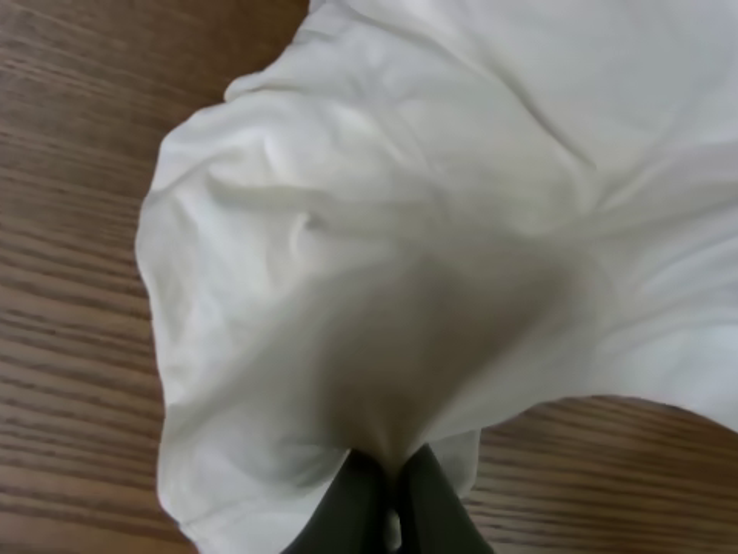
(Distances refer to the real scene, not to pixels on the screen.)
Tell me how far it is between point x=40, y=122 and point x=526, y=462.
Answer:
25.0 centimeters
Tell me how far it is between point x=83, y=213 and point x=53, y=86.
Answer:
4.0 centimeters
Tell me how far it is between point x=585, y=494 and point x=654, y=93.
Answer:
21.0 centimeters
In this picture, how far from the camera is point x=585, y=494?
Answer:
26.9 centimeters
